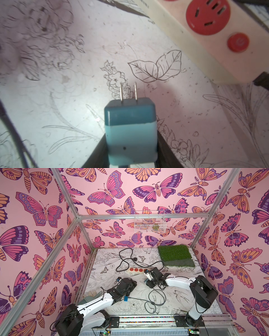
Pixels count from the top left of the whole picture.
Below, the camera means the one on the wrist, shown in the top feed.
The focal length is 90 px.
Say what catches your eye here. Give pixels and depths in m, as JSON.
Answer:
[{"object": "cream power strip", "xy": [211, 36], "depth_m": 0.086}, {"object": "teal-and-pale charger cube", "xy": [130, 131], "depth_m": 0.071}]

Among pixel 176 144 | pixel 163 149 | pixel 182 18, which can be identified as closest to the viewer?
pixel 163 149

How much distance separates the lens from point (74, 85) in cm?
12.9

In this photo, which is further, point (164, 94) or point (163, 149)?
point (164, 94)

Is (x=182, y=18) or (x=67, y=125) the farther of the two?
(x=67, y=125)

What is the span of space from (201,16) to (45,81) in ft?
0.66

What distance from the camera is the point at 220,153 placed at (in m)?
0.11

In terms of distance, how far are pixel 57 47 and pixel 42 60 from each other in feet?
0.09

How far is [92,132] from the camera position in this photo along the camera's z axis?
0.12 meters

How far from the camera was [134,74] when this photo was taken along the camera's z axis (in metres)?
0.12

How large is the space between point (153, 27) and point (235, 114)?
0.446ft

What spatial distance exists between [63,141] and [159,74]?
0.502 ft

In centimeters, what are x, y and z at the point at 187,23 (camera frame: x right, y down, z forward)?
(5.2, -5.1, 8.8)

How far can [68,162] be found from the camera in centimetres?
12.6

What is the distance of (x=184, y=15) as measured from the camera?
0.09 m

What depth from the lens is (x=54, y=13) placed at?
13.7 cm

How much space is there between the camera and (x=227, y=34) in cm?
8.4

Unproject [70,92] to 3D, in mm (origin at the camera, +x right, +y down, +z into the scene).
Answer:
(-84, 13, 130)
